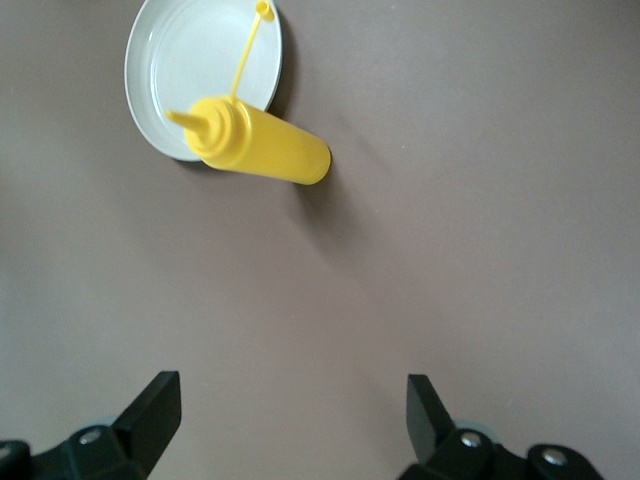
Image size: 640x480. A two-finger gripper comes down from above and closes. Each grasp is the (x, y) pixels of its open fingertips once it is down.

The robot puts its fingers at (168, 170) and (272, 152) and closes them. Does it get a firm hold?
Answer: No

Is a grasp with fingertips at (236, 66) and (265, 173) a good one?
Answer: No

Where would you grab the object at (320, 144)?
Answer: [[203, 66], [233, 194]]

